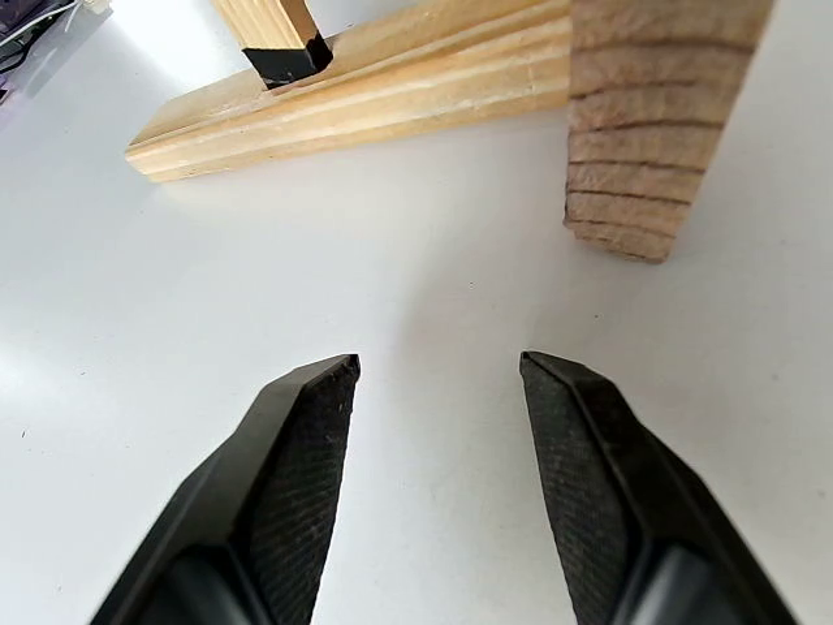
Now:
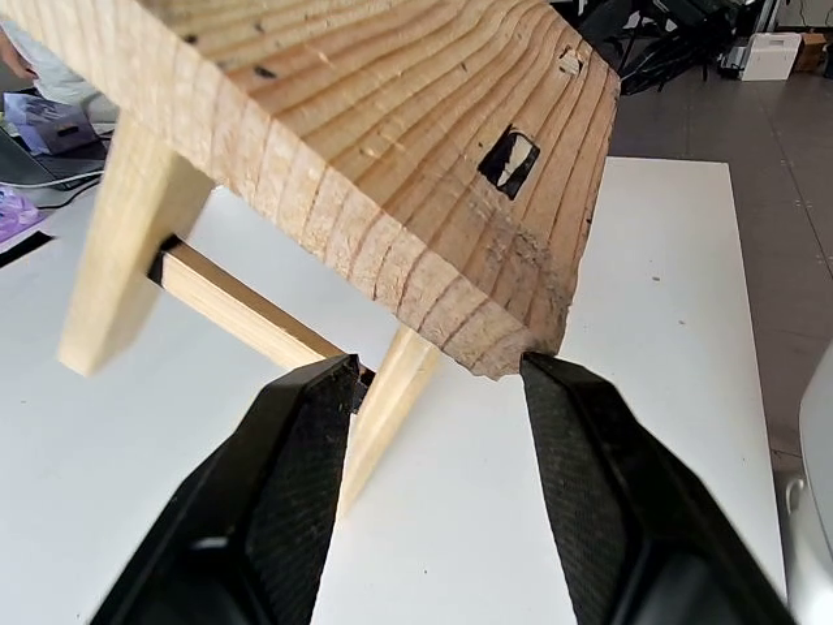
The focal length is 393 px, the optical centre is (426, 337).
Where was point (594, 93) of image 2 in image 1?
out of view
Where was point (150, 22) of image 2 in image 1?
out of view
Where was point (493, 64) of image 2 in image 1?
out of view
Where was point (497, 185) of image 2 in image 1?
out of view
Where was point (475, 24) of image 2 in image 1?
out of view
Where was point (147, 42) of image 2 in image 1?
out of view
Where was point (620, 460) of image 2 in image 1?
on the gripper
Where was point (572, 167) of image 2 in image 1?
out of view
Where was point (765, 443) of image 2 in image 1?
out of view
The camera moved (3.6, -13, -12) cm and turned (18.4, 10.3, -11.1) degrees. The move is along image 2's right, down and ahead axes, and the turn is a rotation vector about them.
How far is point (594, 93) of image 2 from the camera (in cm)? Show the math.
Match in image 1: out of view, so can't triangulate
Depth by eye ≈ 20.1 cm
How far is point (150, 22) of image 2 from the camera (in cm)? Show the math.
Match in image 1: out of view, so can't triangulate
Depth by eye ≈ 6.9 cm
